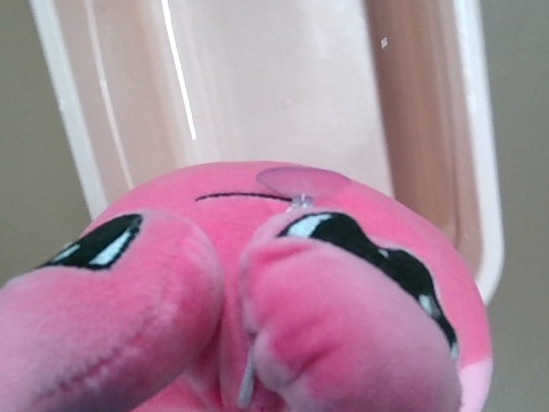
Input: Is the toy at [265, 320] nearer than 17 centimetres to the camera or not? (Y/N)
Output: Y
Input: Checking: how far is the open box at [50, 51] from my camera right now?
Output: 30.2 centimetres
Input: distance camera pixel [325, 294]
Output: 11.0 centimetres
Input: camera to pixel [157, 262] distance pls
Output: 11.9 centimetres
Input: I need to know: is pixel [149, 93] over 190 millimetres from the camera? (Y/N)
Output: Y
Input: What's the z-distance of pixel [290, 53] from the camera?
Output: 42.4 centimetres
